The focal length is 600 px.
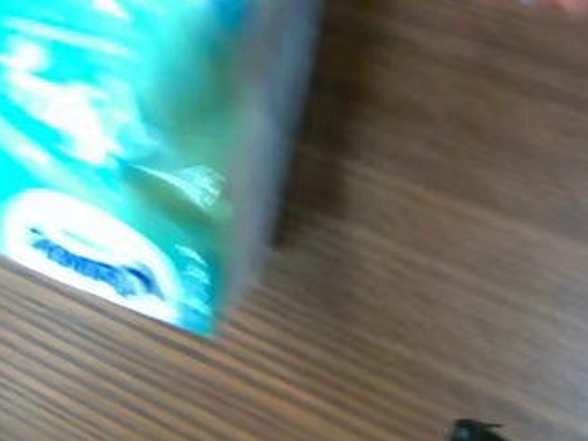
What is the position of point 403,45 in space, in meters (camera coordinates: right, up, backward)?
(0.017, 0.029, -0.102)

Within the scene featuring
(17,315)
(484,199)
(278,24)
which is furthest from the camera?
(17,315)

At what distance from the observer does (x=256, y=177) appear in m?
0.10

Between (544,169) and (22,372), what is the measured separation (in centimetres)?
16.1

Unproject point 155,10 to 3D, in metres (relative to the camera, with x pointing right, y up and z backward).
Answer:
(-0.019, 0.028, -0.079)

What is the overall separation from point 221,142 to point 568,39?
0.05 metres

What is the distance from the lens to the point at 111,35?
8.1 centimetres

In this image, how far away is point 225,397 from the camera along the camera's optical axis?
0.16 m

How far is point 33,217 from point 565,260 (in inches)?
3.68

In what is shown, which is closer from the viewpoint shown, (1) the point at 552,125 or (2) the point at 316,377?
(1) the point at 552,125

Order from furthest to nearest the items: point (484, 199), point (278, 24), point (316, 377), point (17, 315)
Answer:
1. point (17, 315)
2. point (316, 377)
3. point (484, 199)
4. point (278, 24)

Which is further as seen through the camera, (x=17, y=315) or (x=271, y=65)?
(x=17, y=315)

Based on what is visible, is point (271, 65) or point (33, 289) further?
point (33, 289)

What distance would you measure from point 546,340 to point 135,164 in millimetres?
83

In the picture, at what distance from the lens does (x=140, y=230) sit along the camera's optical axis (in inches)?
3.83

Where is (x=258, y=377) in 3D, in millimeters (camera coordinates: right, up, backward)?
(-9, -39, -150)

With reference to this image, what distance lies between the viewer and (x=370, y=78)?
106 millimetres

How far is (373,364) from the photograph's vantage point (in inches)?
5.38

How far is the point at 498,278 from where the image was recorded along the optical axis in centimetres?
11.8

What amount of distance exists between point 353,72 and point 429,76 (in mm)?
12

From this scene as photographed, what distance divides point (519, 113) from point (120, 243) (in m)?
0.07

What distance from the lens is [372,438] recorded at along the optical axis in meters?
0.15

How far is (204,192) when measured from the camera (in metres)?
0.09
